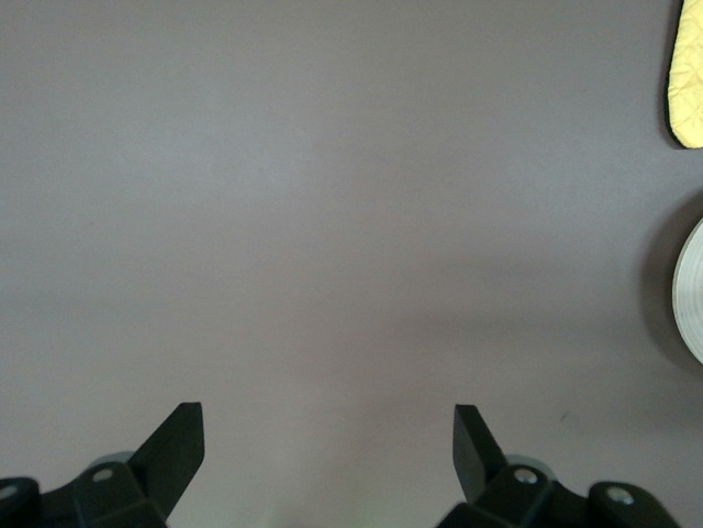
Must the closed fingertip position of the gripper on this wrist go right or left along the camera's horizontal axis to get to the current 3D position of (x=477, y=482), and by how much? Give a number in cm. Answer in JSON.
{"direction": "right", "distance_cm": 4.5}

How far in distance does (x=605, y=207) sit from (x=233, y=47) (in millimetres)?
557

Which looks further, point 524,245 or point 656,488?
point 656,488

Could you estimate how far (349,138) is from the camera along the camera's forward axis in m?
0.585

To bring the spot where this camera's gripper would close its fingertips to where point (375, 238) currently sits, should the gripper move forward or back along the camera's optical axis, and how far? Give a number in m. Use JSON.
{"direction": "forward", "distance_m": 0.441}

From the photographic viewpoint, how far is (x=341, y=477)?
66.5 centimetres

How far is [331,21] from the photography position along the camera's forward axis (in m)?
0.562

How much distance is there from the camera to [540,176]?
58.8 cm

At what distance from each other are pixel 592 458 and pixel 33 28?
1.013 metres

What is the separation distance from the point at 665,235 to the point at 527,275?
0.199 metres

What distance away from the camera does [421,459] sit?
0.657 meters

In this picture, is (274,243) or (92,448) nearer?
(274,243)

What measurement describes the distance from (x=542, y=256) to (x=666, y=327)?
21.5cm

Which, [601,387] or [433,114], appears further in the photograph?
[601,387]

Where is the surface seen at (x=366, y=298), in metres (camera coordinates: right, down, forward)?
(0.016, 0.043, 0.620)

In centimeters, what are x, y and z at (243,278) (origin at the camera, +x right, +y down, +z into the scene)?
(-16.2, 1.5, 61.9)

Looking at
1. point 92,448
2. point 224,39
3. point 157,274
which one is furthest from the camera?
point 92,448

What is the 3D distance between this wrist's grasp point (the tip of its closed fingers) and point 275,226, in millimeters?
470

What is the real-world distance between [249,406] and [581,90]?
25.71 inches

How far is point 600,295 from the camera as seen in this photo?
611mm

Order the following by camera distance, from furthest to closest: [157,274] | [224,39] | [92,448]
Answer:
[92,448], [157,274], [224,39]

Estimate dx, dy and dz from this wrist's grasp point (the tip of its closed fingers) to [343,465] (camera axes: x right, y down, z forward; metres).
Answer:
(-0.008, 0.245, 0.497)

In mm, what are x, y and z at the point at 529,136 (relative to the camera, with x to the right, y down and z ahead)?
(239, -180, 580)

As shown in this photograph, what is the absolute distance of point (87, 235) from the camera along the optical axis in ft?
2.015

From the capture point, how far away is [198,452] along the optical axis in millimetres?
151

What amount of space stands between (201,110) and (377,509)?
0.655 metres

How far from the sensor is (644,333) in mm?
619
